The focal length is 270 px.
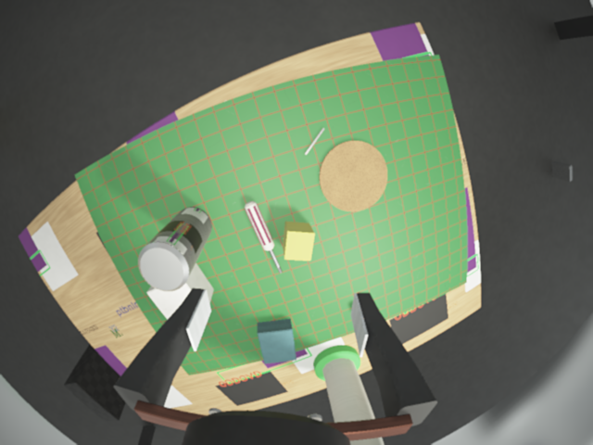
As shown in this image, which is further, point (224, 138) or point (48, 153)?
point (48, 153)

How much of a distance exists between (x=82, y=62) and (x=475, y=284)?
6.182 ft

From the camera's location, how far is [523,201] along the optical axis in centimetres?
152.3

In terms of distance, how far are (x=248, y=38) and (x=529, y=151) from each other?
2.013m

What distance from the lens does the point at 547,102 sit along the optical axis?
50.97 inches

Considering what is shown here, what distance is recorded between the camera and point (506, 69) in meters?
1.197

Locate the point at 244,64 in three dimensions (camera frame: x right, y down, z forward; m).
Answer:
(-0.245, -0.741, 1.089)

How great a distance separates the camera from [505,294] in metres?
1.793

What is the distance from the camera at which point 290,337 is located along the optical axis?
0.394 metres

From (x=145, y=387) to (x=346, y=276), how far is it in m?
0.350

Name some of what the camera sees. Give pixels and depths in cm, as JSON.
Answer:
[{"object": "can", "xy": [175, 249], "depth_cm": 22.4}, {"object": "screwdriver", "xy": [261, 229], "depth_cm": 34.8}, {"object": "block", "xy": [297, 241], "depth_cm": 33.2}, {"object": "coaster", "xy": [353, 175], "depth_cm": 35.2}]

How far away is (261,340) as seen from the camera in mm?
390

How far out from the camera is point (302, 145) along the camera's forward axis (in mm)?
336

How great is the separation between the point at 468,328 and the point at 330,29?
7.860 feet

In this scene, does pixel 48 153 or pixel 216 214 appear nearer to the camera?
pixel 216 214

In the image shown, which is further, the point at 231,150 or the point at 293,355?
the point at 293,355

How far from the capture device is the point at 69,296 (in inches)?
14.26

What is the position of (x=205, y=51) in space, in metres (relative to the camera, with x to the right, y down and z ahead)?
(-0.434, -0.813, 1.043)
